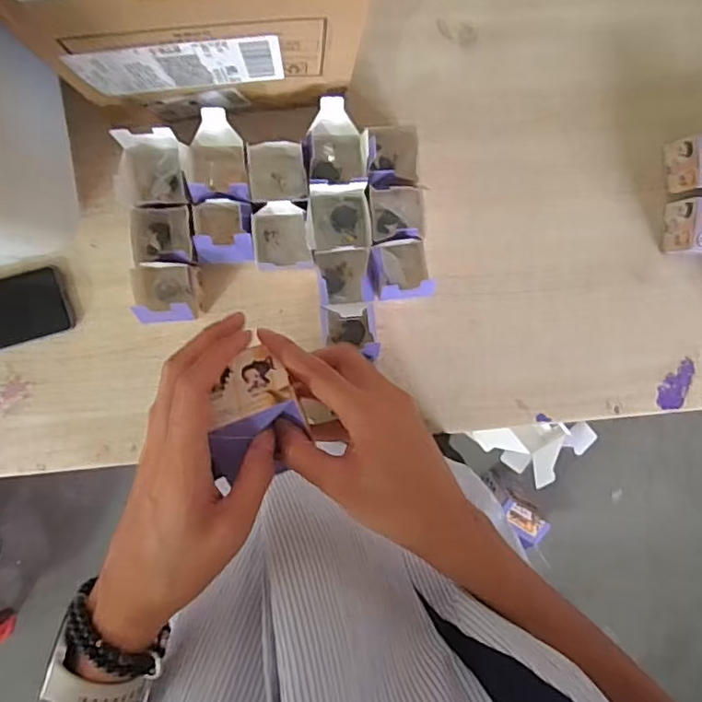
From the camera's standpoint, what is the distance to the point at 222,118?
58.3cm

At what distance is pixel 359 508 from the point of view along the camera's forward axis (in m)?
0.332

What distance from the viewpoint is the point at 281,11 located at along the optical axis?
0.427 m

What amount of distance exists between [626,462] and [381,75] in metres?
1.280

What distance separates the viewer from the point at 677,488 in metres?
1.572

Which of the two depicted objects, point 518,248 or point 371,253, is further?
point 518,248

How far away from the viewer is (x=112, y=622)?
308mm

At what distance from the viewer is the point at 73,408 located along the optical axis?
27.04 inches

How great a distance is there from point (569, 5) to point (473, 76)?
138mm

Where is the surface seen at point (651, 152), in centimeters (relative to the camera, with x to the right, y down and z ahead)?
(36.3, -24.0, 70.5)

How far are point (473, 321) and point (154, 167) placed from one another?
0.400 meters

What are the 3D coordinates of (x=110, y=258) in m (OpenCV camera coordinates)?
(-0.279, -0.107, 0.676)

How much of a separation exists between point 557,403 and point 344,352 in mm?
444

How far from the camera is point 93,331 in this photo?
2.207ft

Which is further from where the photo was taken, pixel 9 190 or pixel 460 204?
pixel 460 204

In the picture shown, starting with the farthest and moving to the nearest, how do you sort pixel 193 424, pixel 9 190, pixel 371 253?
pixel 371 253, pixel 9 190, pixel 193 424

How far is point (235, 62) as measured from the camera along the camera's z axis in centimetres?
50.5

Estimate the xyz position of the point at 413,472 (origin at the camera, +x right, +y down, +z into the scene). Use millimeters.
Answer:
(36, 70, 337)

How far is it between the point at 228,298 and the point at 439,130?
0.314 m

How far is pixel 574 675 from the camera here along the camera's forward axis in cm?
29.1

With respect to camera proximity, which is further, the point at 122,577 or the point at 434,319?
the point at 434,319

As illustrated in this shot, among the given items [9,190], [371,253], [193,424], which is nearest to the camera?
[193,424]

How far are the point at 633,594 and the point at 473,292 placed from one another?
52.13 inches
